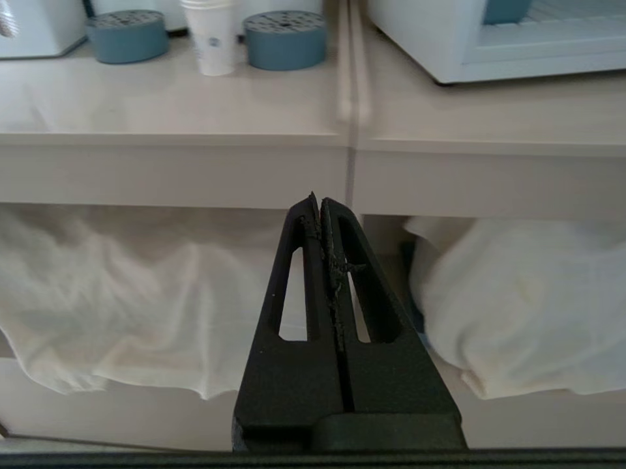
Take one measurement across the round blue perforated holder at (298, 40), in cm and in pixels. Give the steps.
Real span ≈ 11.1 cm
Opposite edges: (246, 40), (327, 40)
Span in pixels = 327 − 246 = 81 px
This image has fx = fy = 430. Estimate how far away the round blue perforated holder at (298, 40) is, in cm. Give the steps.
Depth = focal length × real span ÷ span in pixels = 430 × 11.1 ÷ 81 = 58.9 cm
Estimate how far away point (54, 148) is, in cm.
48.2
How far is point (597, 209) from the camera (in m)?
0.46
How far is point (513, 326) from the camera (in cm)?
71.0
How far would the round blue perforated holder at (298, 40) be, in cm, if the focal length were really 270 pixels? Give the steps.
Depth = focal length × real span ÷ span in pixels = 270 × 11.1 ÷ 81 = 37.0 cm
